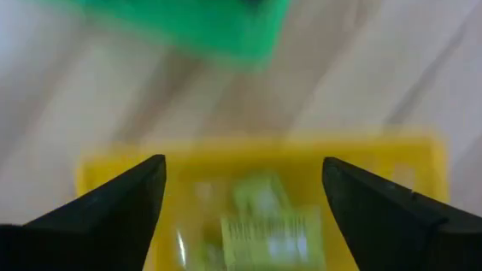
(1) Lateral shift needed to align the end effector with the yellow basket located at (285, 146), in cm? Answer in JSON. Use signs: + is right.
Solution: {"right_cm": 2.9}
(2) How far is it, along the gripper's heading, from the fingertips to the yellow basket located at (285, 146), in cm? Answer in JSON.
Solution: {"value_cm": 5.2}
